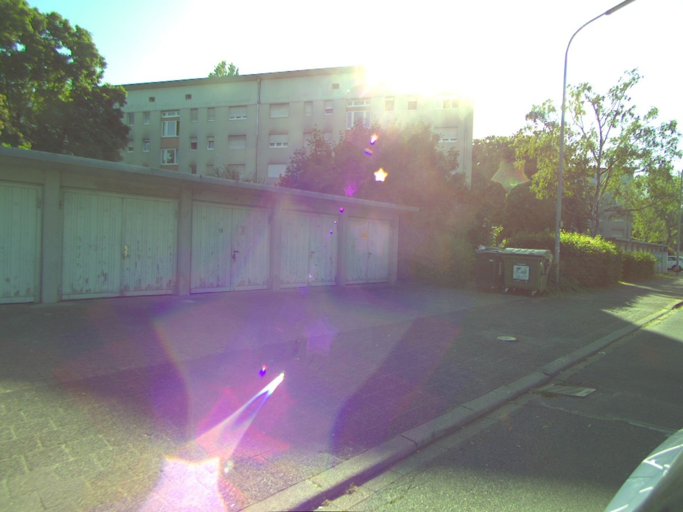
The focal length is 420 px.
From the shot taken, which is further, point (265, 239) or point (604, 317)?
point (265, 239)

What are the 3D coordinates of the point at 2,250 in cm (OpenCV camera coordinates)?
(-644, -10, 770)

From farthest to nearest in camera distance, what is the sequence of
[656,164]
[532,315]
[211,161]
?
[211,161]
[656,164]
[532,315]

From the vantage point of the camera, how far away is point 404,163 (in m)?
16.9

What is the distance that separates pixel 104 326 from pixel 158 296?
117 inches

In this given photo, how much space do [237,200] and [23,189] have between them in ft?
15.7

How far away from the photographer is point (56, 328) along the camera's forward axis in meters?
6.26

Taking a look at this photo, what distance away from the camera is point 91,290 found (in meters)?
8.86

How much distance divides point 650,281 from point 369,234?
52.7ft

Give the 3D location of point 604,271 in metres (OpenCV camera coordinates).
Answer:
(10.83, 0.59, 18.19)

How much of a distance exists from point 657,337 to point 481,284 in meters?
6.16

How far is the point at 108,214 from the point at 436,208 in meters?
11.0

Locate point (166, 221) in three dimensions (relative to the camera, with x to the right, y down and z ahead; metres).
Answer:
(-4.20, -0.81, 9.96)

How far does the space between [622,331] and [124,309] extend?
960 centimetres

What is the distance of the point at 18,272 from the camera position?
789cm

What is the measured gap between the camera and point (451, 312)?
9.40 m

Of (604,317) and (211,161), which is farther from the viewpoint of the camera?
(211,161)

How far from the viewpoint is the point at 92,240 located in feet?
28.9

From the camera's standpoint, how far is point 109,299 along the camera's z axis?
879 cm

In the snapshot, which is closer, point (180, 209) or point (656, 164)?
point (180, 209)

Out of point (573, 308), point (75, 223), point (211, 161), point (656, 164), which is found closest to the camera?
point (75, 223)

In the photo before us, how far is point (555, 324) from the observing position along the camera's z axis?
9086mm

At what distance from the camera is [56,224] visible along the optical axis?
8.18 m
